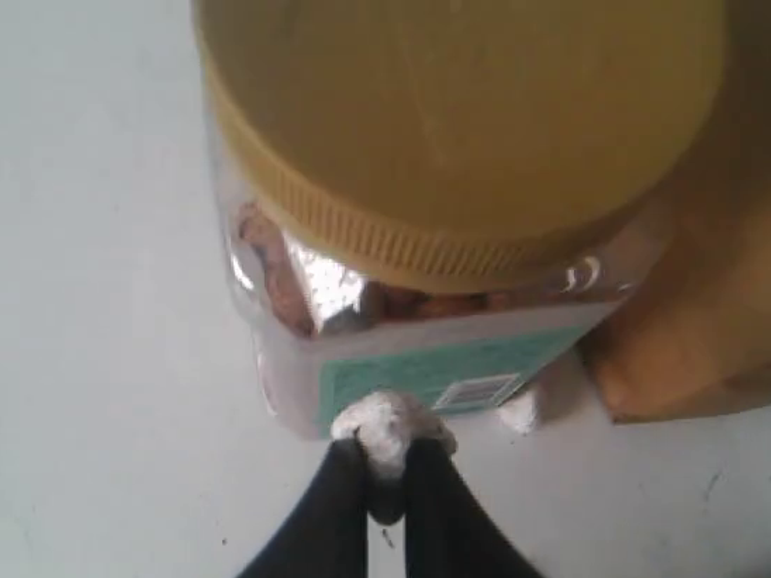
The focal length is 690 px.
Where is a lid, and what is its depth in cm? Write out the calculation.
Position in the image: (443, 144)
Edges: (231, 146), (687, 146)
Size in pixels = 687 - 231 = 456 px
True size: about 7.6 cm
Distance from the camera = focal length * true size / size in pixels = 690 * 7.6 / 456 = 11.5 cm
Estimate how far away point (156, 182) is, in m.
0.290
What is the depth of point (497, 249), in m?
0.113
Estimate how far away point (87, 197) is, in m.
0.285
